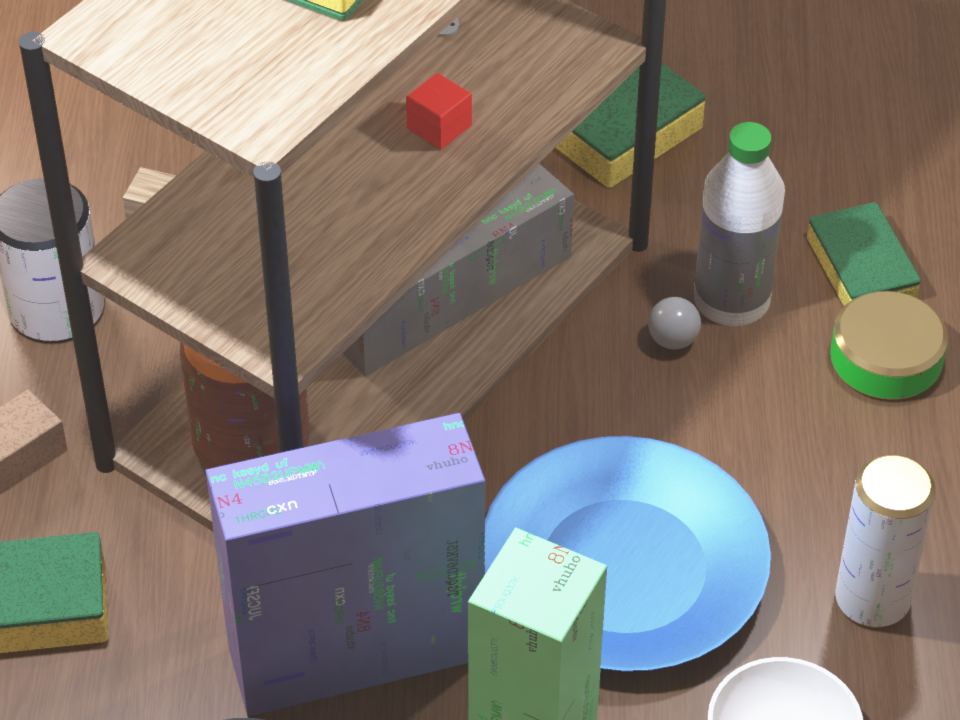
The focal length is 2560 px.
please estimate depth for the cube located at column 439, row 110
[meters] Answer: The distance from the camera to the cube located at column 439, row 110 is 1.77m.
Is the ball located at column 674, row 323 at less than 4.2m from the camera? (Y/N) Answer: Y
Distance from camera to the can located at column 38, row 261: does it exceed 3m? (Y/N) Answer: N
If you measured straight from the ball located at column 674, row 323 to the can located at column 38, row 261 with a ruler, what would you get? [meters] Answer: The can located at column 38, row 261 lies at a distance from the ball located at column 674, row 323 of about 0.47m.
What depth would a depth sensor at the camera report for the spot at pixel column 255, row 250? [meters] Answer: The distance from the camera to the spot at pixel column 255, row 250 is 1.73m.
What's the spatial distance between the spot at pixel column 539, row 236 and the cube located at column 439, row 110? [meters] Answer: As the crow flies, the spot at pixel column 539, row 236 to the cube located at column 439, row 110 is 0.21m.
